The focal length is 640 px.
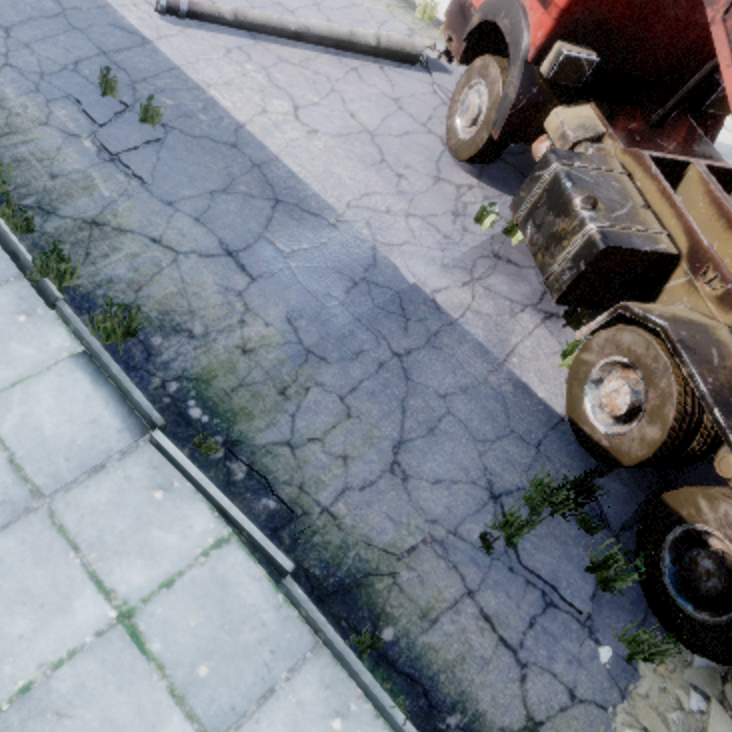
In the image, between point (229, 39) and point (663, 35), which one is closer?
point (663, 35)

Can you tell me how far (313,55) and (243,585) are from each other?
25.7 ft

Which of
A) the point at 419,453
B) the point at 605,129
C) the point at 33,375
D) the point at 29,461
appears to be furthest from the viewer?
the point at 605,129

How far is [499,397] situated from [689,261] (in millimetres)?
2052

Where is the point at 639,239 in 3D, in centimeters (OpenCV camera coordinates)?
(240, -115, 625)

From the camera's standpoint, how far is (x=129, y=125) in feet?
23.0

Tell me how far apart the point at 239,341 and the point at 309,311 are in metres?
0.87

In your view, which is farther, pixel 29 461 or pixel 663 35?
pixel 663 35

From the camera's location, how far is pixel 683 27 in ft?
24.4

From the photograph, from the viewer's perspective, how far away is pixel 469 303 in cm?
729

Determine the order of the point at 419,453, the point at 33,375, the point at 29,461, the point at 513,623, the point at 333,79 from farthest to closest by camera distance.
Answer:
1. the point at 333,79
2. the point at 419,453
3. the point at 513,623
4. the point at 33,375
5. the point at 29,461

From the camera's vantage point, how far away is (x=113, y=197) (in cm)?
632

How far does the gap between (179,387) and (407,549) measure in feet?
7.50

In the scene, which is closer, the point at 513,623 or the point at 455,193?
the point at 513,623

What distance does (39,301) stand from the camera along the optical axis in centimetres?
528

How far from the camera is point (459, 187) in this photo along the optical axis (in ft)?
28.2

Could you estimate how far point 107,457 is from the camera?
4.67m

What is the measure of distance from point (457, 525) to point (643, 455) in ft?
5.53

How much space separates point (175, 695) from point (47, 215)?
14.7 feet

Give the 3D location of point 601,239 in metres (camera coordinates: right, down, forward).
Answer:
(2.03, -1.13, 6.08)

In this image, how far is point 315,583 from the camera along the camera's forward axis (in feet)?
15.7

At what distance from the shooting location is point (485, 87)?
26.9 ft

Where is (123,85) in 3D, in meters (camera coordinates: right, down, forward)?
(-3.00, -3.45, 7.46)
